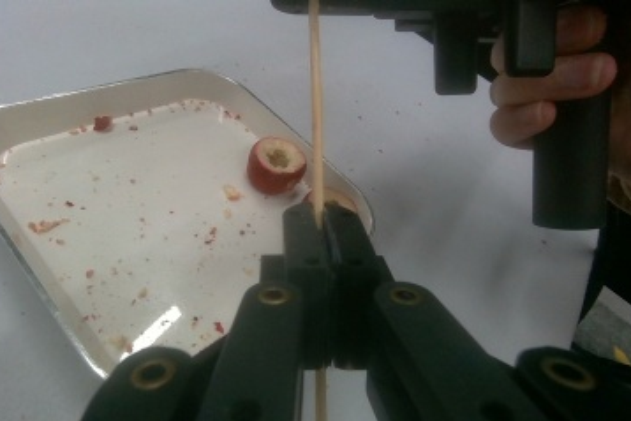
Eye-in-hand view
Operator: Would the tray near 138,245 have to shift to the right or to the left to be centred horizontally in the shot?
Robot: Right.
Operator: in the photo, does the tray near 138,245 have to go down or up to get to the red fruit slice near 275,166?
Robot: Up.
Operator: Horizontally in the image, is the tray near 138,245 on the left or the right of the red fruit slice?
Robot: Left.
Operator: Is the red fruit slice wider than a width of 40 millimeters? True or false?
Robot: False.
